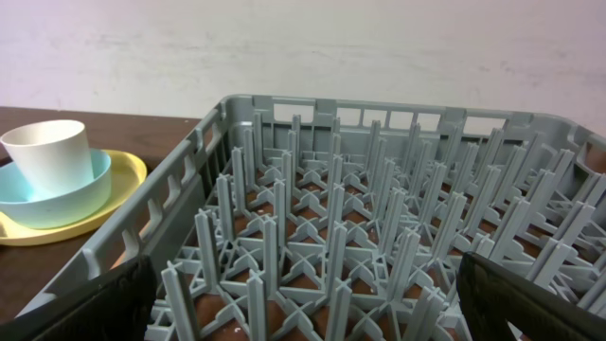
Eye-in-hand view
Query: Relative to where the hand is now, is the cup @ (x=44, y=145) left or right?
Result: left
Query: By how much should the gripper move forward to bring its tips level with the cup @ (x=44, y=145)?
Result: 8.5 in
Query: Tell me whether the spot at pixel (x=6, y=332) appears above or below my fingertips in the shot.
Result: below
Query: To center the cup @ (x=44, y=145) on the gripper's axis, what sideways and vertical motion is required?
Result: left: 10.2 in, then down: 1.3 in
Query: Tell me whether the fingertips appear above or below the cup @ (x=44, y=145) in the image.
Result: below
